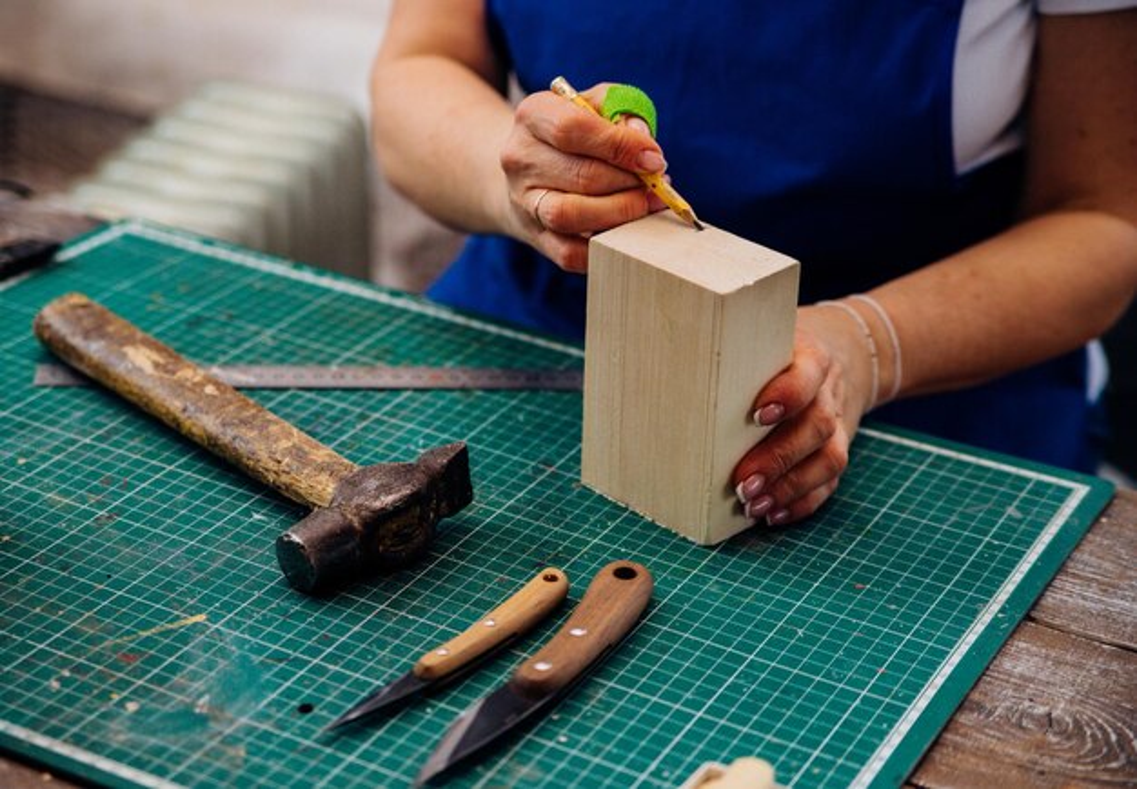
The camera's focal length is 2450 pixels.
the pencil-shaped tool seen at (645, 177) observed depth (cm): 106.4
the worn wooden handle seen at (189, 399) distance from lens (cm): 111.1
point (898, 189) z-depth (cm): 121.8
